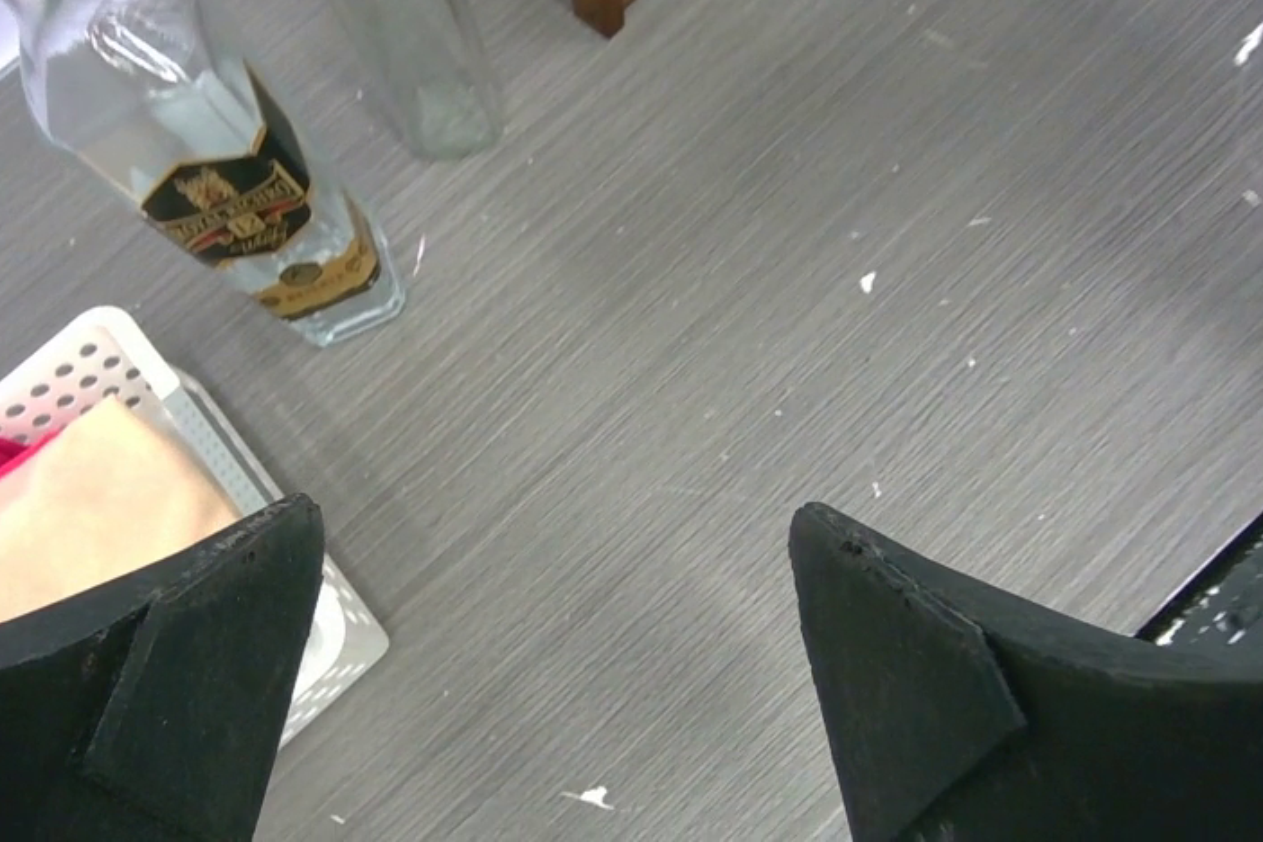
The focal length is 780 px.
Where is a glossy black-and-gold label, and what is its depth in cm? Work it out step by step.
Pixel: (231, 204)
Edges: (191, 252), (293, 131)
Size in the image = √((293 - 191)² + (252 - 131)²) = 158 px
True size ≈ 6.6 cm
Distance from the camera = focal length · true size / size in the image = 780 · 6.6 / 158 = 32.6 cm
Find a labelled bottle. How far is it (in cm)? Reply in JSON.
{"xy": [150, 99], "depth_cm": 25.2}
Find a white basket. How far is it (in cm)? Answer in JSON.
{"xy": [98, 360], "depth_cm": 37.9}
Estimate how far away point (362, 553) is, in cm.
39.6
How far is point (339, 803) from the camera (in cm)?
36.4
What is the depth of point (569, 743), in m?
0.355
